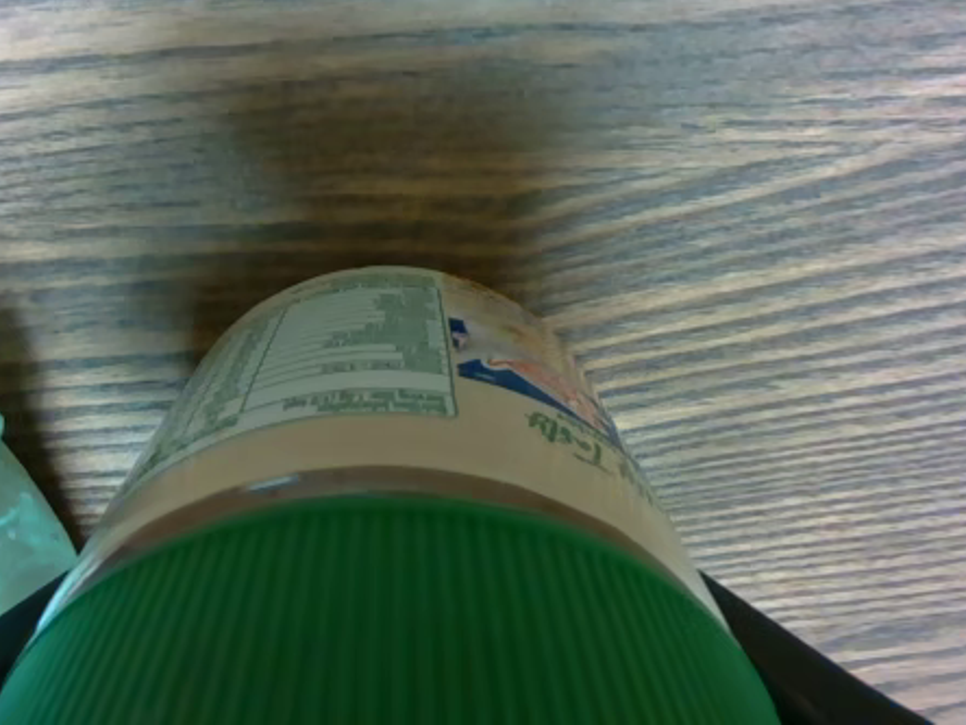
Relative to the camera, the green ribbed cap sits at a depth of 50 millimetres.
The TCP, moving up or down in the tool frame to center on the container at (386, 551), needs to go 33 millimetres up.
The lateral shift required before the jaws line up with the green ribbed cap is 3 millimetres to the left.
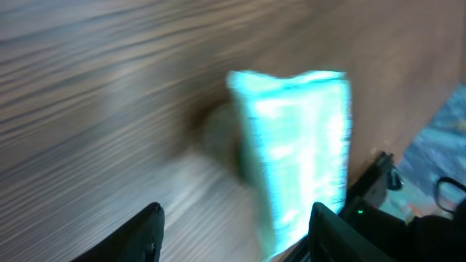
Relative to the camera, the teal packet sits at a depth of 130 millimetres.
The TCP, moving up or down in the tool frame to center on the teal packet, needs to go 24 millimetres up.
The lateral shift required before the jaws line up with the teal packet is 35 millimetres to the right.
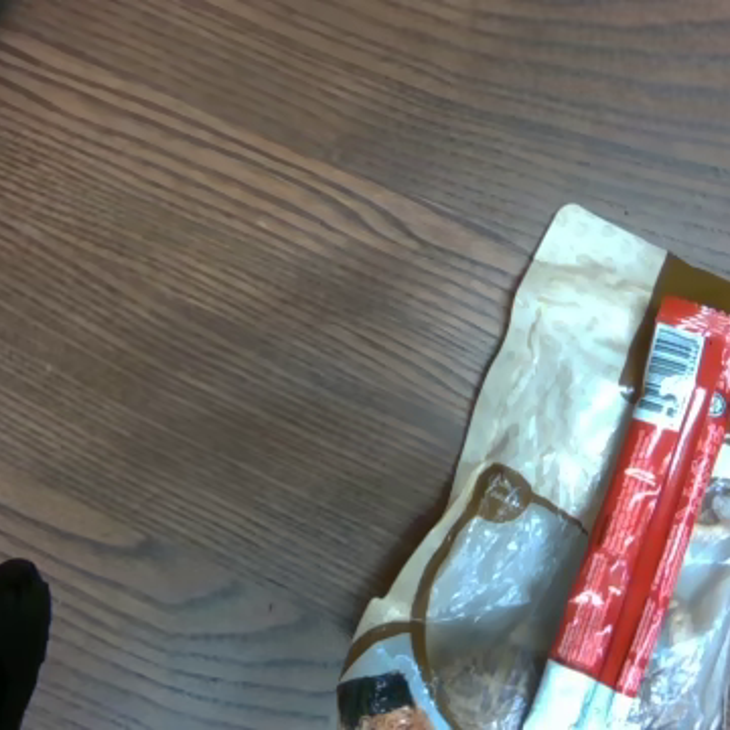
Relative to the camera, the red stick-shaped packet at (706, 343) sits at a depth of 212 millimetres.
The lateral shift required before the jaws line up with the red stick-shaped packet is 103 millimetres to the right.
